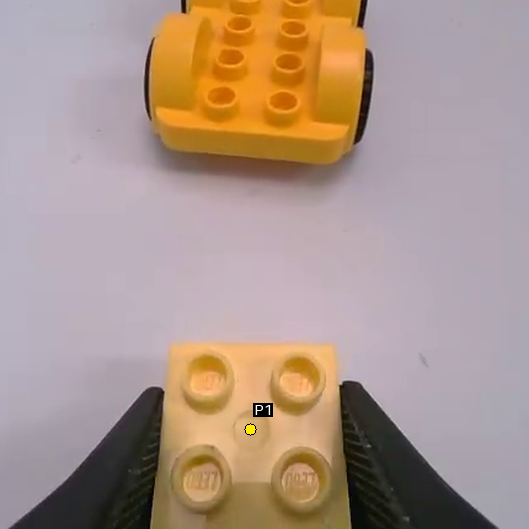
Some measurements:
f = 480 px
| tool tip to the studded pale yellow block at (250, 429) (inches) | 0.4 |
